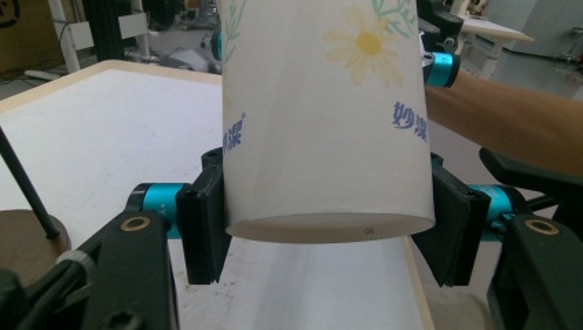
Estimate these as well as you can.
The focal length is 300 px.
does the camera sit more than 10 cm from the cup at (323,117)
no
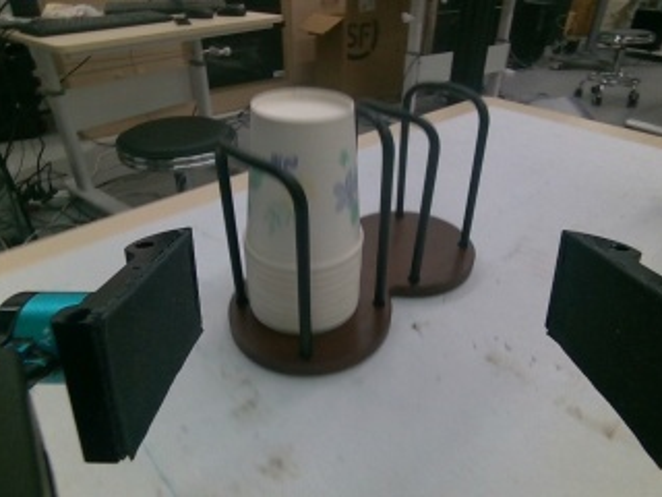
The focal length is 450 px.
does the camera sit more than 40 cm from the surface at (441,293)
no
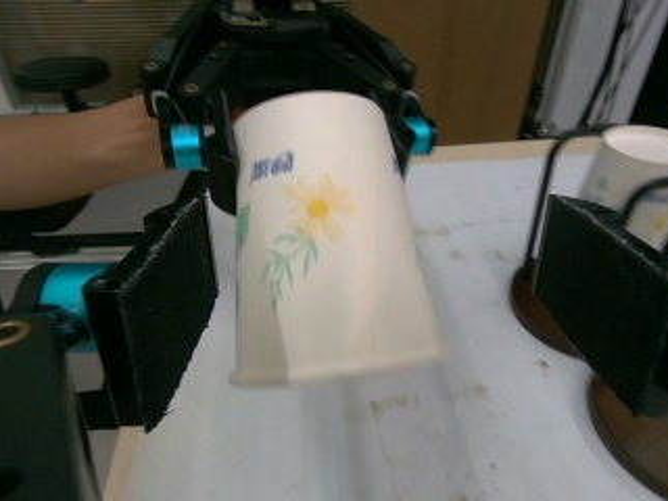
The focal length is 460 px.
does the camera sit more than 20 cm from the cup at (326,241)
no
